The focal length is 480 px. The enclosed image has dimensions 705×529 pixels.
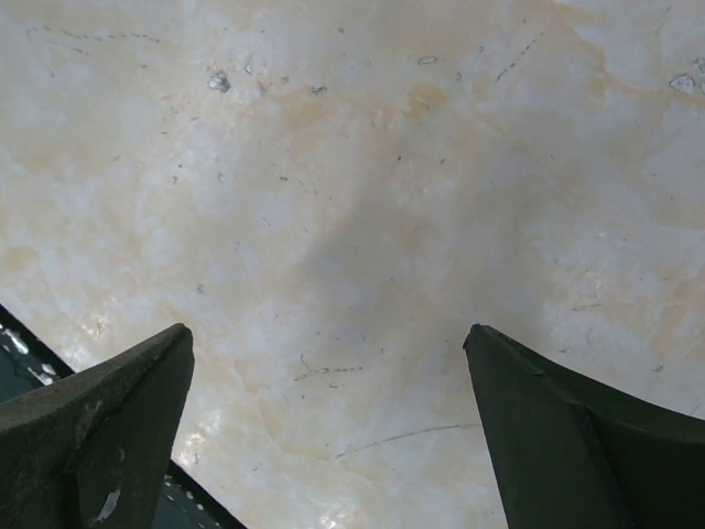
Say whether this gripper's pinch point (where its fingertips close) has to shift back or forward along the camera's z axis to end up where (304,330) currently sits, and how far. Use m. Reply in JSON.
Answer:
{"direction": "forward", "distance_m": 0.059}

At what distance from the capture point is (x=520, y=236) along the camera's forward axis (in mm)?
180

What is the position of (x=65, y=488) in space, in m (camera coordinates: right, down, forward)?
(-0.048, 0.037, 0.078)

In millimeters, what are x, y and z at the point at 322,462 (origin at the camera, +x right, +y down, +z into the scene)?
(-14, 91, 219)

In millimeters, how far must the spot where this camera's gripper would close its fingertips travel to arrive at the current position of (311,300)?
57

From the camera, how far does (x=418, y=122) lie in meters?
0.181

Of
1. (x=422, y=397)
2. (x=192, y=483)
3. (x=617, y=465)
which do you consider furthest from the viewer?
(x=192, y=483)

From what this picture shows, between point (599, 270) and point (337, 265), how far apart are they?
3.94 inches

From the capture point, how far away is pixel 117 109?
0.208 metres

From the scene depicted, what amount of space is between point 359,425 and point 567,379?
0.424 ft

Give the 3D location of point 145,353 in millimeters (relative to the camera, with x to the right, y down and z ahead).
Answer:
(-50, 21, 114)

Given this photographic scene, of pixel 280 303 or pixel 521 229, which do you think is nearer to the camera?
pixel 521 229

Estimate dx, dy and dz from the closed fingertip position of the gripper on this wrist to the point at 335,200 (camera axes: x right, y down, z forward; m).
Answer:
(-0.001, -0.048, 0.045)

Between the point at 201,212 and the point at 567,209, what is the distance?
14.9 cm

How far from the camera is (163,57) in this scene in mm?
199

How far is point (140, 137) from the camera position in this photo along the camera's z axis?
0.208m

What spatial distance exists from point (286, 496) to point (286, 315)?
0.091 meters

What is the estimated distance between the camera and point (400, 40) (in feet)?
0.578

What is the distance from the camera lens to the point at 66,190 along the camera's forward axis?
0.730ft

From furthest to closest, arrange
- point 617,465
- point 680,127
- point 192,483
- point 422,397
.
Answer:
point 192,483 > point 422,397 > point 680,127 > point 617,465

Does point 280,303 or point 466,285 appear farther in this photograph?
point 280,303

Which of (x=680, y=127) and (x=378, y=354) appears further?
(x=378, y=354)

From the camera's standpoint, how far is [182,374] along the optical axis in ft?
0.448

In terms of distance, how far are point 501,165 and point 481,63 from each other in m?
0.037

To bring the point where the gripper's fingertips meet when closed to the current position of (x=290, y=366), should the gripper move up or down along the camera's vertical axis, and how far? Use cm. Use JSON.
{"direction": "down", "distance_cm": 2.4}

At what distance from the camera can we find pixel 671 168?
6.47 inches
